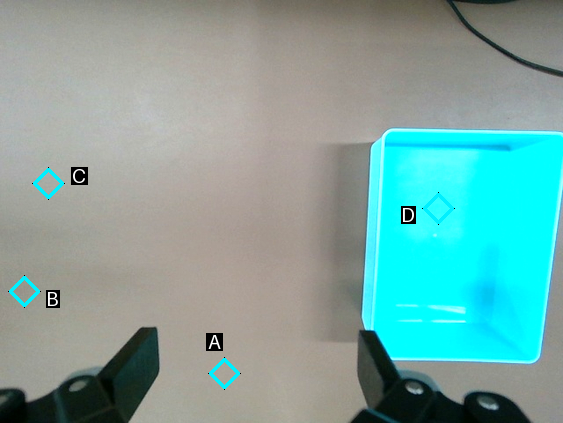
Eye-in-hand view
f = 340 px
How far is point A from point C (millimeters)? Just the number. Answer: 440
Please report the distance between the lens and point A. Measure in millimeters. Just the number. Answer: 600
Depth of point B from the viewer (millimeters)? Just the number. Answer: 588
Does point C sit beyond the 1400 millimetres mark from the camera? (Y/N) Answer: N.
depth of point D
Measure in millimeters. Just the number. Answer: 550
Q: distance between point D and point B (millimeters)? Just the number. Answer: 718
